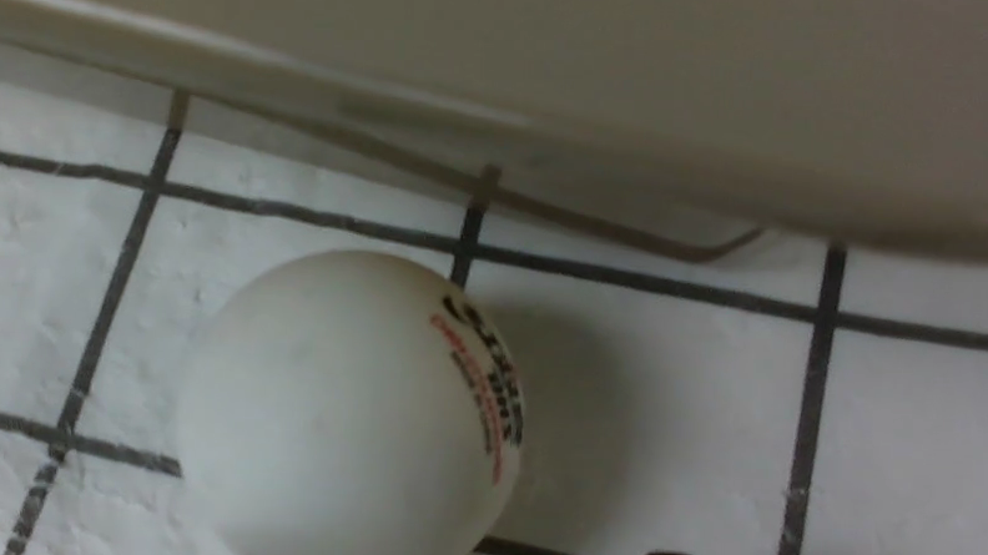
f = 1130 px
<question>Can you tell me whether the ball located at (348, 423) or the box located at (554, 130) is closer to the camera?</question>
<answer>the box</answer>
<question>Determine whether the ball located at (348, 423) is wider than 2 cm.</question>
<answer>yes</answer>
